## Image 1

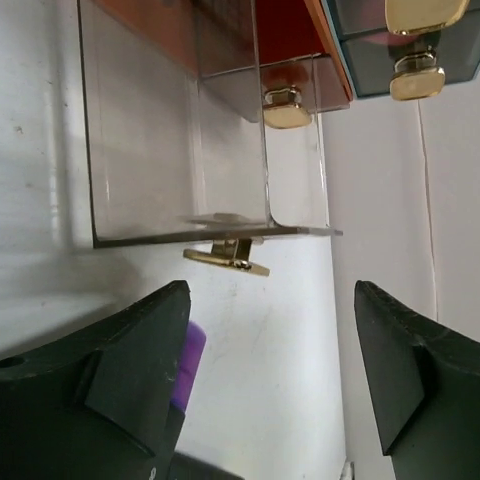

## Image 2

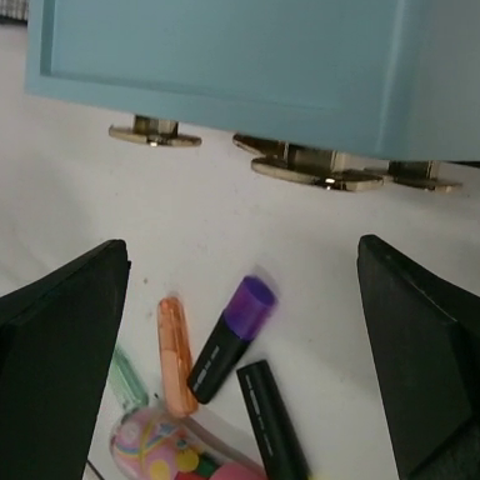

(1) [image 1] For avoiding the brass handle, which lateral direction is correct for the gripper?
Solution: left
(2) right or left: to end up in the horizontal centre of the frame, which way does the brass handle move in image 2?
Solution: right
